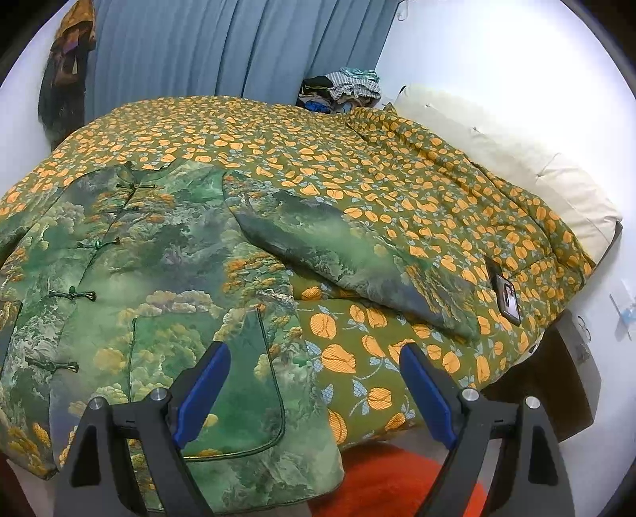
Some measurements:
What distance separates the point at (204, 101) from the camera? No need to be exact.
Approximately 109 centimeters.
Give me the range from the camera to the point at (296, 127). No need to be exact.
Approximately 102 centimeters.
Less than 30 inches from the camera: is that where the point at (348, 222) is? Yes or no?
Yes.
